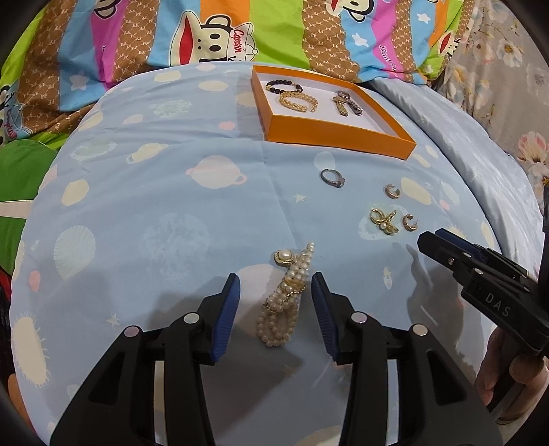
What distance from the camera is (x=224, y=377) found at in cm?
9.4

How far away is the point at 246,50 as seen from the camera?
38.7 centimetres

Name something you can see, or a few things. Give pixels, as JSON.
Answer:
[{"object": "floral cover", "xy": [508, 103]}, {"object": "pearl bracelet", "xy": [284, 302]}]

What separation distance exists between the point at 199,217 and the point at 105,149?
154 mm

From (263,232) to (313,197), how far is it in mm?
56

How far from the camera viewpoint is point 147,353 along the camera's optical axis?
0.061 metres

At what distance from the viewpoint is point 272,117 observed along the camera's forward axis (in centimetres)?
18.0

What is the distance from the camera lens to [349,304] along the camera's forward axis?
0.087m

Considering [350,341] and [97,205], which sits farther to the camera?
[97,205]

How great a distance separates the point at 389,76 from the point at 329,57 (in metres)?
0.218

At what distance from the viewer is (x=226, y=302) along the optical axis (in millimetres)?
91

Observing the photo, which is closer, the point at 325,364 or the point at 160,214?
the point at 325,364

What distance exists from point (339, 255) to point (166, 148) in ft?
0.605

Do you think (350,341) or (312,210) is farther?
(312,210)

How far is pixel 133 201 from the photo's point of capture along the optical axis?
0.142m

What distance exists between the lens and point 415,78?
0.562 metres

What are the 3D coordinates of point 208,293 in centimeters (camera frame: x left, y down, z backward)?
(4.0, 4.3, -12.0)

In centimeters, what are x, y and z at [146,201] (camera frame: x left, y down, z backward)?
(10.0, -1.7, -14.4)
